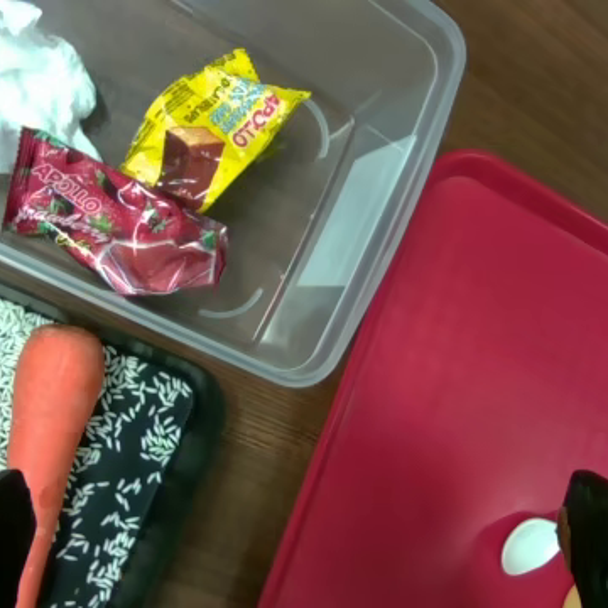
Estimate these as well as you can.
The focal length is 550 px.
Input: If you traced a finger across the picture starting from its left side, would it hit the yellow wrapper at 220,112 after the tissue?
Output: yes
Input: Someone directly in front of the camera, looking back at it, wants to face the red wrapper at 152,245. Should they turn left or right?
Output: right
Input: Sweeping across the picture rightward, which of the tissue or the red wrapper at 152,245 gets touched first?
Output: the tissue
